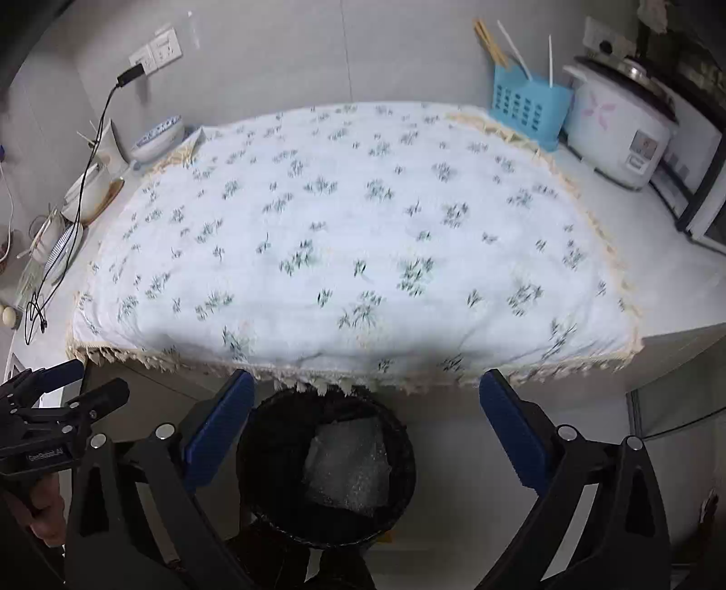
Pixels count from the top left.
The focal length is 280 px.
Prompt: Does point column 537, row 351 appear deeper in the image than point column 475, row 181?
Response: no

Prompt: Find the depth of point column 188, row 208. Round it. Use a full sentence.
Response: From the viewpoint of this photo, point column 188, row 208 is 0.36 m away.

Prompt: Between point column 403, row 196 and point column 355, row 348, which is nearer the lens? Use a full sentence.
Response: When point column 355, row 348 and point column 403, row 196 are compared by distance to the camera, the closer is point column 355, row 348.

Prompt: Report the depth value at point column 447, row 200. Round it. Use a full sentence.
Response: From the viewpoint of this photo, point column 447, row 200 is 0.32 m away.

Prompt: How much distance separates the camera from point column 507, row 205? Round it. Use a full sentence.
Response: Point column 507, row 205 has a depth from the camera of 0.31 m.

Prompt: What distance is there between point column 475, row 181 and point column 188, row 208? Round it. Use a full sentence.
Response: The 3D distance between point column 475, row 181 and point column 188, row 208 comes to 0.43 m.

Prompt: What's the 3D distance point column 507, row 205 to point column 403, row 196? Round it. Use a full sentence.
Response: Measured in 3D, the distance from point column 507, row 205 to point column 403, row 196 is 0.13 m.

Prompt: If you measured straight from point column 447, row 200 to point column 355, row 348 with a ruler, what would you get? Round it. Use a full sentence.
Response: The direct distance between point column 447, row 200 and point column 355, row 348 works out to 0.21 m.

